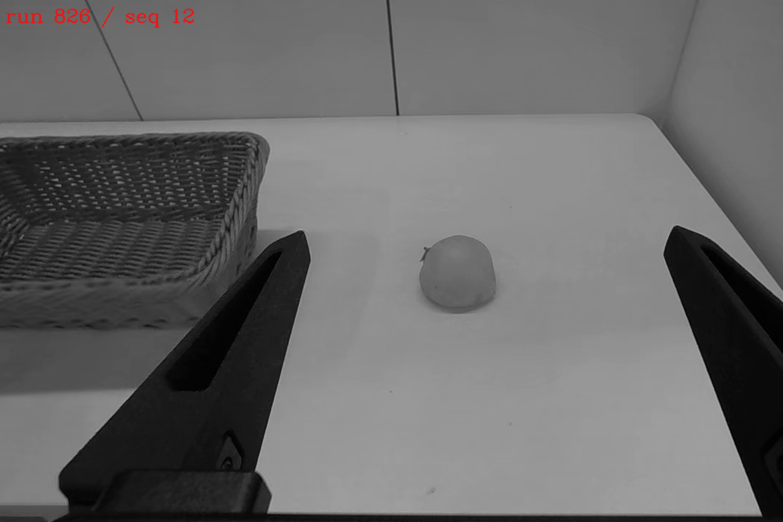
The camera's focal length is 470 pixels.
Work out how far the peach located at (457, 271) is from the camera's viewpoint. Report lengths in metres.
0.339 m, roughly.
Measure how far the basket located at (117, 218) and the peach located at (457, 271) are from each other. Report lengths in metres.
The distance is about 0.349 m.
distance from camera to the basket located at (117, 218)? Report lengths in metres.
Around 0.451 m.
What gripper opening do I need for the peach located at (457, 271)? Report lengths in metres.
Maybe 0.057 m.
